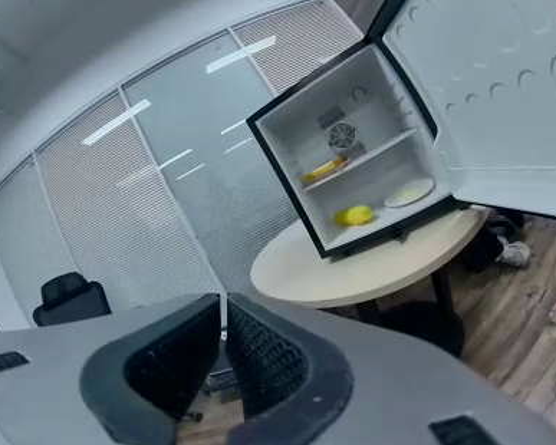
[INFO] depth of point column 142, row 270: 4.9 feet
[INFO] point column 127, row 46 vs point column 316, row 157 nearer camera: point column 316, row 157
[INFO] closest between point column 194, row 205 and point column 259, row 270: point column 259, row 270
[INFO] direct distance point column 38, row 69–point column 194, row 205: 7.6 feet
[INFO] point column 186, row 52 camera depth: 4.4 feet
